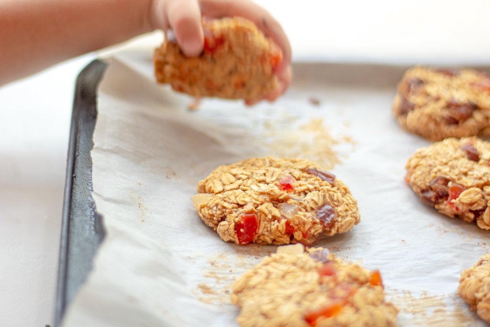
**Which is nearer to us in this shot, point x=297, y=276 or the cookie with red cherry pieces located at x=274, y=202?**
point x=297, y=276

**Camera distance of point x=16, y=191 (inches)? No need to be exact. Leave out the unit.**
11

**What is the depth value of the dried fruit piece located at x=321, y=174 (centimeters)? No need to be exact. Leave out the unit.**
27

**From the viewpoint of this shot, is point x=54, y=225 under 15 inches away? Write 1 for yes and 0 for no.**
1

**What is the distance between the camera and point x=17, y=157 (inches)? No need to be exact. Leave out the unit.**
12

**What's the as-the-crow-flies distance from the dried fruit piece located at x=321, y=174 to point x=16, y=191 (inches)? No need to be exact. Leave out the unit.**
6

